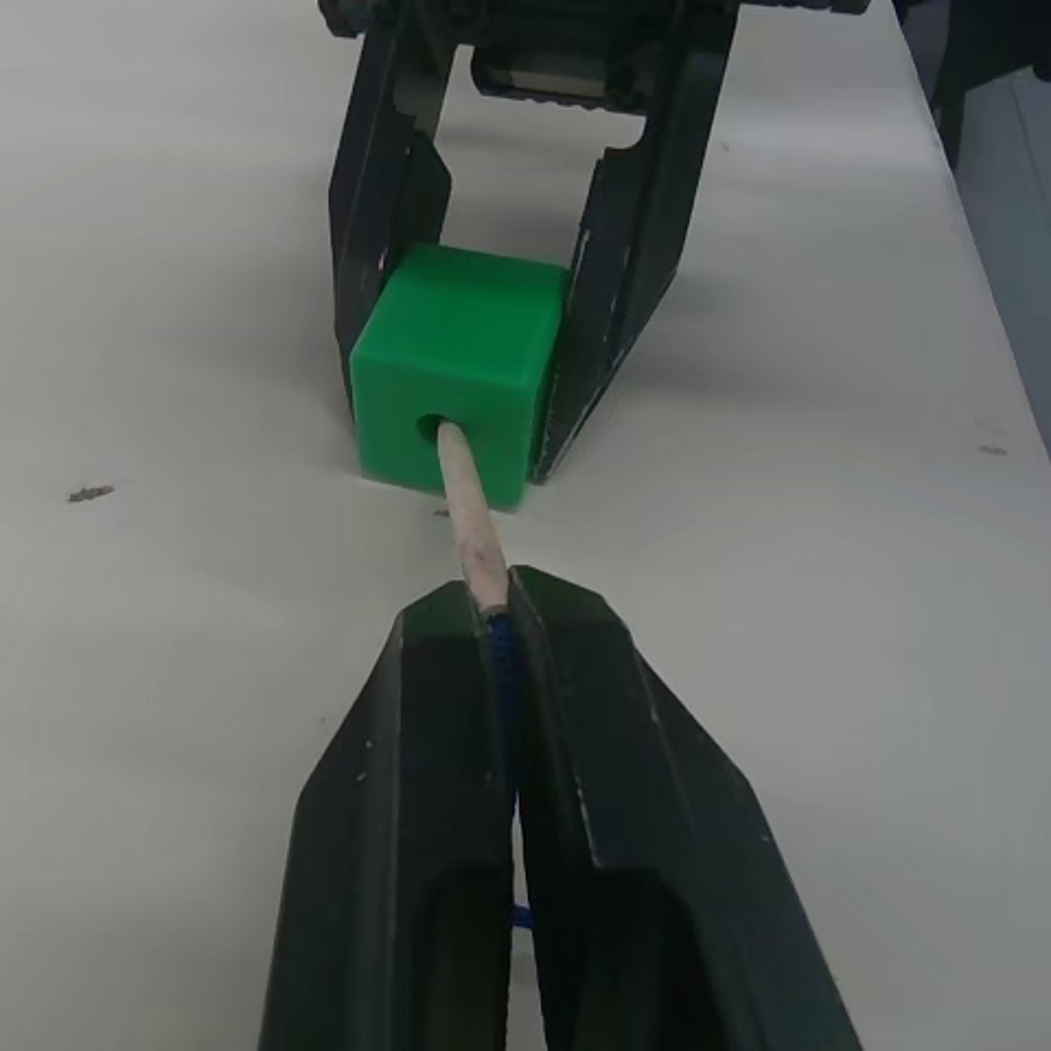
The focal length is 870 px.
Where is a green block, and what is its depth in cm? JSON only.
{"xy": [454, 390], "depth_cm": 13.1}
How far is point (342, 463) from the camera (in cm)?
15.8
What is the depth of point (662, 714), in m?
0.069
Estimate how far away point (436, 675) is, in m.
0.072
